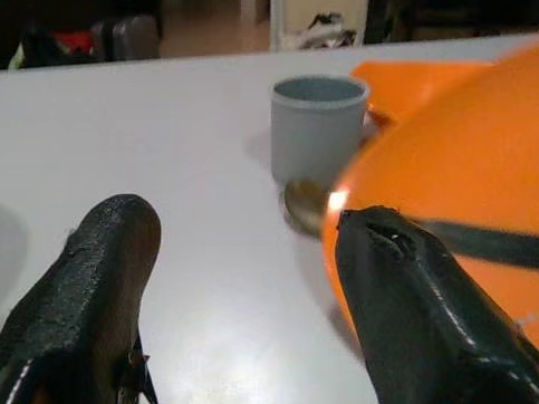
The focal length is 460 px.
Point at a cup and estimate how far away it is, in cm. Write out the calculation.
Position in the image: (318, 108)
Edge pixels: (271, 125), (360, 136)
Apparent size = √((360 − 271)² + (136 − 125)²) = 90 px
Actual size ≈ 7.6 cm
Distance = focal length × actual size / apparent size = 460 × 7.6 / 90 = 38.8 cm
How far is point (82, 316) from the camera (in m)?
0.062
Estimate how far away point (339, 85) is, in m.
0.410
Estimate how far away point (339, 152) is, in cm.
39.0
